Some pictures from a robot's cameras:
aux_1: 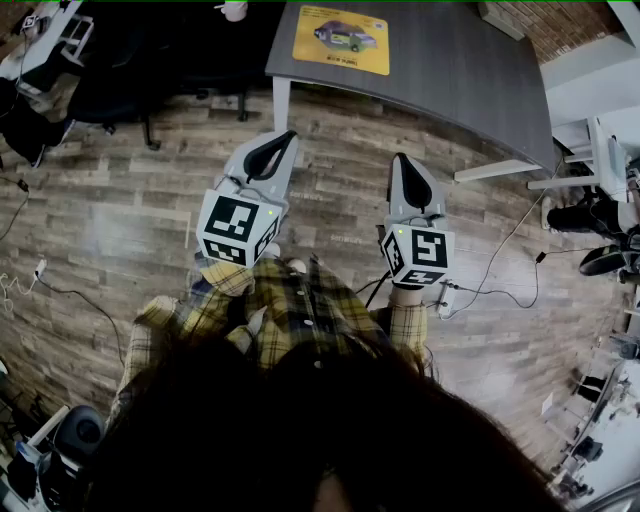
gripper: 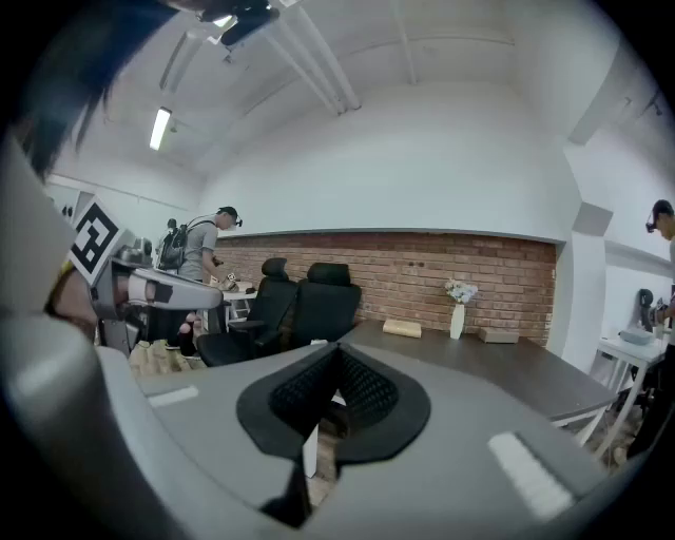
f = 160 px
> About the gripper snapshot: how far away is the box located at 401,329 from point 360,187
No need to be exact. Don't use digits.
one hundred five centimetres
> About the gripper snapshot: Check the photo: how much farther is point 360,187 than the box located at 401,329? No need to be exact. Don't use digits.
twenty-eight centimetres
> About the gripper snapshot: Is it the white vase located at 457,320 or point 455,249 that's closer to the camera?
the white vase located at 457,320
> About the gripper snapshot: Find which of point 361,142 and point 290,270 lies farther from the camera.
point 290,270
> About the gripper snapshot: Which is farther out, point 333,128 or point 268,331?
point 333,128
